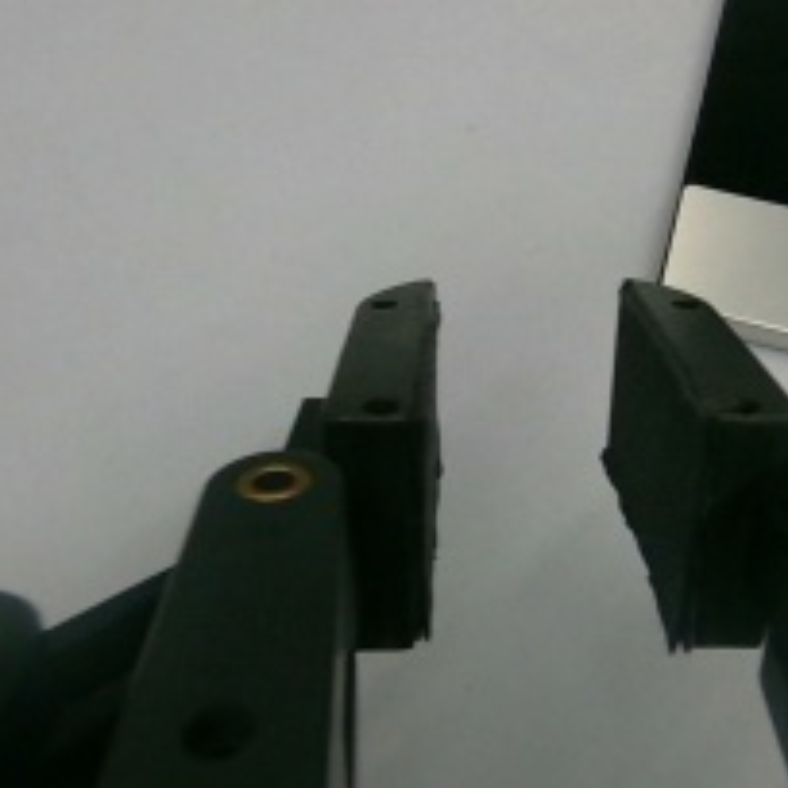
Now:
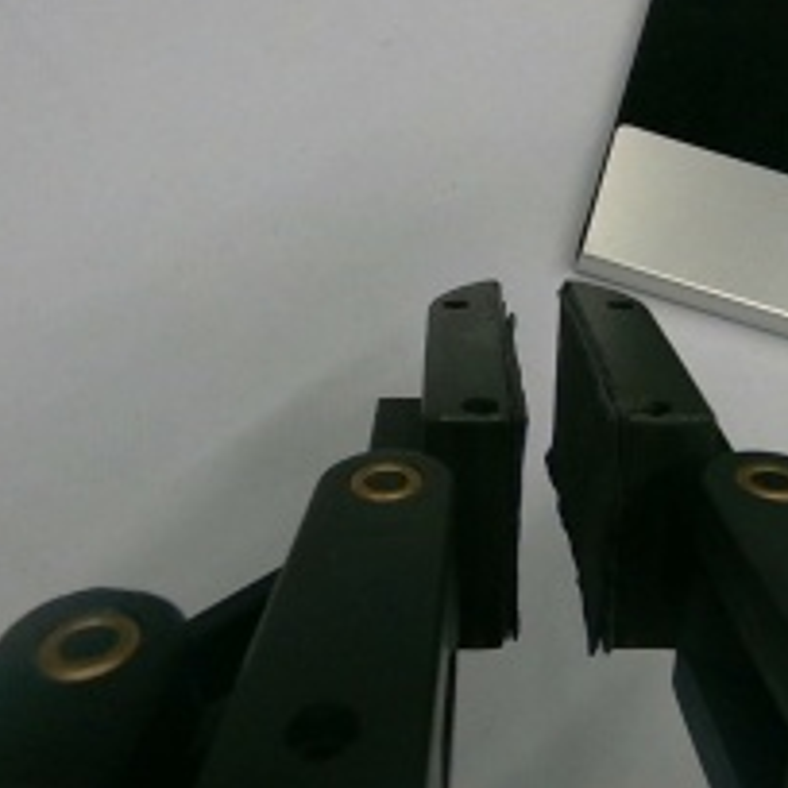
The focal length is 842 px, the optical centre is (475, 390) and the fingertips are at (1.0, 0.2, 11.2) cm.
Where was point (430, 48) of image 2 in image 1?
[509, 130]
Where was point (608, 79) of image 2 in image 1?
[673, 146]
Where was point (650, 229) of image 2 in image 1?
[721, 277]
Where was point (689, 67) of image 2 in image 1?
[748, 129]
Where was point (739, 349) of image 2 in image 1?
out of view
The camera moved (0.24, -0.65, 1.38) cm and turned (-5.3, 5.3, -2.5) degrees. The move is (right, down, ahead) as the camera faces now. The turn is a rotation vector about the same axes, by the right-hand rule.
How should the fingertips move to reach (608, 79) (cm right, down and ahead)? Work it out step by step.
Same point in image 1: (673, 146)
Lens distortion: small
With the camera's turn undone = (673, 146) rotated by (5.3, -5.3, 2.5) degrees = (609, 72)
Parallax in y = 72 - 79 = -7 px, too small to triangulate
Estimated depth: about 16.5 cm
Right of the camera = (x - centre x) * depth / focal length = (608 - 475) * 16.5 / 842 = 2.6 cm
Down from the camera = (y - centre y) * depth / focal length = (79 - 390) * 16.5 / 842 = -6.1 cm
Offset = (right, down, depth) - fingertips = (2.6, -6.1, 16.5) - (1.0, 0.2, 11.2) = (1.6, -6.3, 5.3) cm
If I closed now, would that point be between the fingertips? no
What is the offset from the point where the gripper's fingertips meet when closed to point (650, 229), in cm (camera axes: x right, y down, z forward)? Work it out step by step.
Same point in image 1: (721, 277)
Lens distortion: small
With the camera's turn undone = (721, 277) rotated by (5.3, -5.3, 2.5) degrees = (648, 209)
Parallax in y = 209 - 229 = -20 px
Pixels from centre = 209 - 390 = -181 px
Depth = (focal length * move down - pixels from centre * move ahead) / parallax = (842 * (-0.65) - (-181) * 1.38) / (-20) = (-547.3 - (-249.78)) / (-20) = -297.52 / (-20) = 14.9 cm
Right of the camera = (x - centre x) * depth / focal length = (650 - 475) * 14.9 / 842 = 3.1 cm
Down from the camera = (y - centre y) * depth / focal length = (229 - 390) * 14.9 / 842 = -2.8 cm
Offset = (right, down, depth) - fingertips = (3.1, -2.8, 14.9) - (1.0, 0.2, 11.2) = (2.1, -3.0, 3.7) cm
If I closed now, would that point be between the fingertips? no
